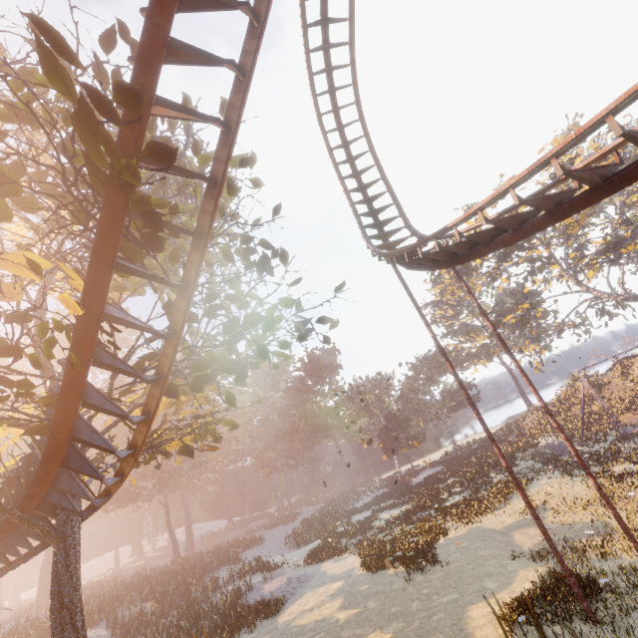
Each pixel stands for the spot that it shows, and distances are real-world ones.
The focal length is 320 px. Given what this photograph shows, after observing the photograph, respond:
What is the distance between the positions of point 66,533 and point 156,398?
14.6 ft

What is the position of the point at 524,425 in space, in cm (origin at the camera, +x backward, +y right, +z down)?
(-4094, 2642, 1362)

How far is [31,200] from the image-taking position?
6777 mm

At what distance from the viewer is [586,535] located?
13.4 m

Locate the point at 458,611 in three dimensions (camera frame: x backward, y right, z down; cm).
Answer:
(-1085, 473, 995)

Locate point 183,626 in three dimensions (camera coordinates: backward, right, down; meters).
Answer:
(-17.83, -7.55, 17.19)

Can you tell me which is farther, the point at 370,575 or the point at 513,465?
the point at 513,465

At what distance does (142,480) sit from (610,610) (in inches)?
2030

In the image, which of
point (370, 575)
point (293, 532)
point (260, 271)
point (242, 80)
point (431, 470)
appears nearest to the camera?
point (242, 80)

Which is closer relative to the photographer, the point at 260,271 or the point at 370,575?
the point at 260,271

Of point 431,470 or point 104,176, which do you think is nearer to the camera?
point 104,176

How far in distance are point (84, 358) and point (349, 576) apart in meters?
19.1

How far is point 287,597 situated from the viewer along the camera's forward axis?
722 inches

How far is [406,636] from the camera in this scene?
1058cm

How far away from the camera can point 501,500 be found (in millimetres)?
19469

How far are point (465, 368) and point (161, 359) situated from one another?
207 ft

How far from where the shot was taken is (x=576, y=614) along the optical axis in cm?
846

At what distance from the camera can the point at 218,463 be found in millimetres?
68875

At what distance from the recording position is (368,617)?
41.3 feet

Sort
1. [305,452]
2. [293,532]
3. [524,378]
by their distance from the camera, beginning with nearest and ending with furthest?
[524,378] < [293,532] < [305,452]

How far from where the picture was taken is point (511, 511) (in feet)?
58.8

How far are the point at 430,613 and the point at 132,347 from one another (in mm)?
13438

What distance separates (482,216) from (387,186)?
32.2ft
